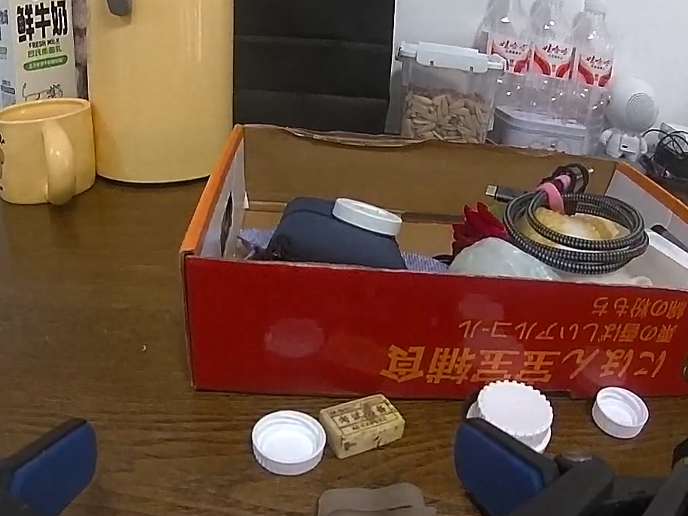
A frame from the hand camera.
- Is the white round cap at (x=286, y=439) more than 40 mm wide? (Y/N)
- N
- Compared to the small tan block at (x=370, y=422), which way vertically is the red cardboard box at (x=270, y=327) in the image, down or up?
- Up
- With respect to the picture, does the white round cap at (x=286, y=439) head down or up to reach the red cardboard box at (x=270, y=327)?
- Up
